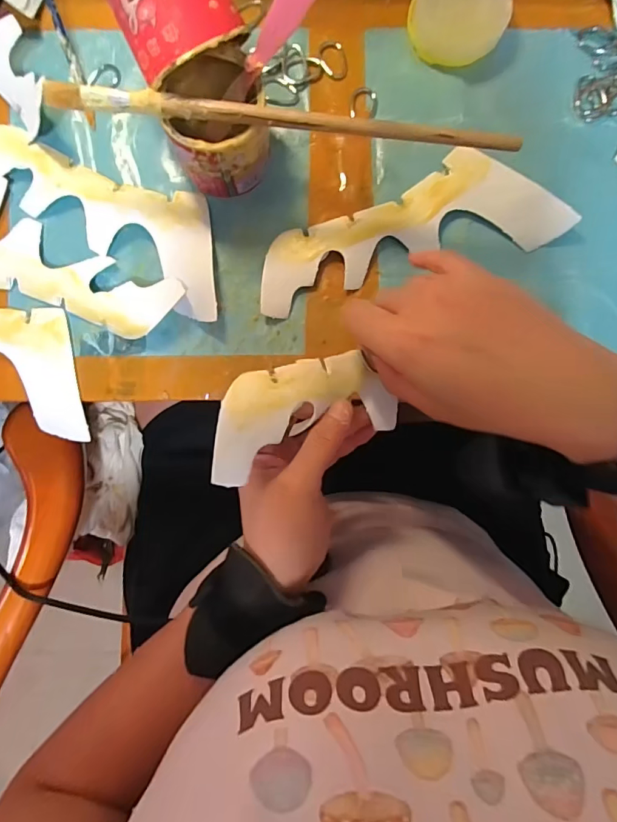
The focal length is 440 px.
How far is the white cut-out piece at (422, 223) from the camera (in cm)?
31.9
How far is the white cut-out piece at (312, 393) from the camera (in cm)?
26.3
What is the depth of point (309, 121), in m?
0.245
